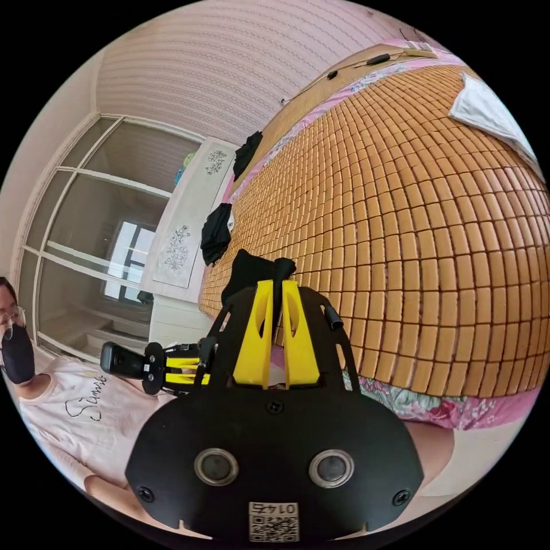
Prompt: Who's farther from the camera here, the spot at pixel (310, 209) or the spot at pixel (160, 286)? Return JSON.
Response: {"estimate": "spot at pixel (160, 286)"}

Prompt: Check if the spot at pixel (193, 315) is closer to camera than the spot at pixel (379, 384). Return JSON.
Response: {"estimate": false}

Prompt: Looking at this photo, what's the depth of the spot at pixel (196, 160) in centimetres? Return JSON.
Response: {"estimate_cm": 137.7}

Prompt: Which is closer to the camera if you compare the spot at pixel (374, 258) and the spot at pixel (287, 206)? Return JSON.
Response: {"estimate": "spot at pixel (374, 258)"}

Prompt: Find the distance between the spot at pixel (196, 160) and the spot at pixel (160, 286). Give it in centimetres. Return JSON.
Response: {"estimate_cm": 141.9}

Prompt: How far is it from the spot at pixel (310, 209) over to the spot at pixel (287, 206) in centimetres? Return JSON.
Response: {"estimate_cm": 12.6}

